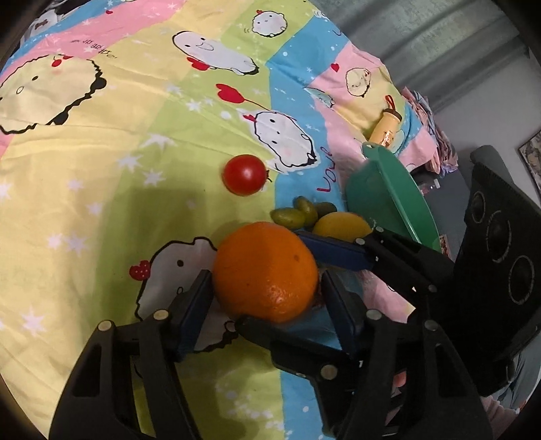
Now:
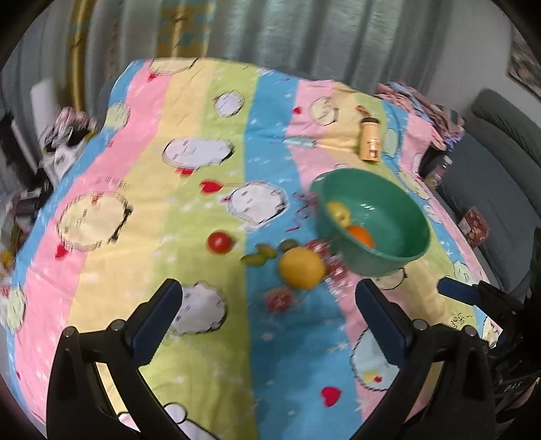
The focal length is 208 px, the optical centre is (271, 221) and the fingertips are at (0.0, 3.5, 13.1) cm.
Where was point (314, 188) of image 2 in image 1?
[368, 153]
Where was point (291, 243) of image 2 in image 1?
[329, 207]
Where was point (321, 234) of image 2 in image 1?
[356, 207]
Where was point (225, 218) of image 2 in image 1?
[248, 140]
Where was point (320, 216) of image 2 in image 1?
[358, 186]
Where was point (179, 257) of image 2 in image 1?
[169, 178]
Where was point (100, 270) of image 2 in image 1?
[18, 174]
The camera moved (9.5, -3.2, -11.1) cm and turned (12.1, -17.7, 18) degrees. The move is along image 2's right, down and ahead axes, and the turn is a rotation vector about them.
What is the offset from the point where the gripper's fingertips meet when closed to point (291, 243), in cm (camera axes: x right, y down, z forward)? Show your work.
Same point in image 1: (329, 207)
Lens distortion: small
Without the rotation = (329, 207) rotated by (-12.1, 17.7, -18) degrees = (405, 221)
Shift in x = 405 - 291 = 114 px
Pixels from centre = 405 - 271 = 134 px
Depth = (focal length × move right - pixels from centre × move ahead) / shift = (208 × 9.5 - 134 × (-11.1)) / 114 = (1976 - (-1487.4)) / 114 = 3463.4 / 114 = 30.4 cm
Right of the camera = (x - centre x) × depth / focal length = (291 - 271) × 30.4 / 208 = 2.9 cm
Down from the camera = (y - centre y) × depth / focal length = (243 - 221) × 30.4 / 208 = 3.2 cm
From the fingertips = (right, down, depth) - fingertips = (2.9, 3.2, 30.4) - (0.0, 3.5, 13.1) = (2.9, -0.3, 17.3) cm
Between the fingers? no
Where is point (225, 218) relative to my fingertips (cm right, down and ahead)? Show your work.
Same point in image 1: (248, 140)
Lens distortion: small
Without the rotation = (248, 140) rotated by (-12.1, 17.7, -18) degrees = (295, 188)
Shift in x = 295 - 225 = 70 px
Pixels from centre = 295 - 271 = 24 px
Depth = (focal length × move right - pixels from centre × move ahead) / shift = (208 × 9.5 - 24 × (-11.1)) / 70 = (1976 - (-266.4)) / 70 = 2242.4 / 70 = 32.0 cm
Right of the camera ≈ -7.3 cm
Down from the camera ≈ -0.5 cm
From the fingertips = (right, down, depth) - fingertips = (-7.3, -0.5, 32.0) - (0.0, 3.5, 13.1) = (-7.3, -4.0, 18.9) cm
Between the fingers? no
